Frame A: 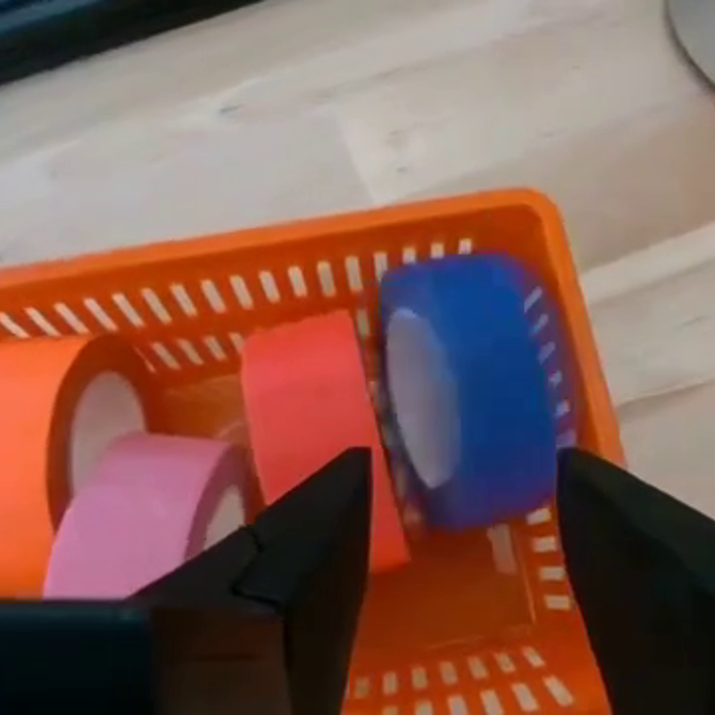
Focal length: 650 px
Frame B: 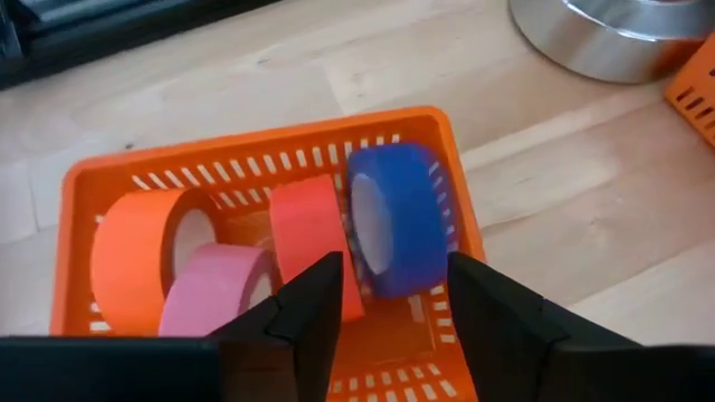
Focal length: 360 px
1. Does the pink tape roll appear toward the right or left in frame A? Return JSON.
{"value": "left"}
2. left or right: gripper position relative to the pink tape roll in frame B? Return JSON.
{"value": "right"}
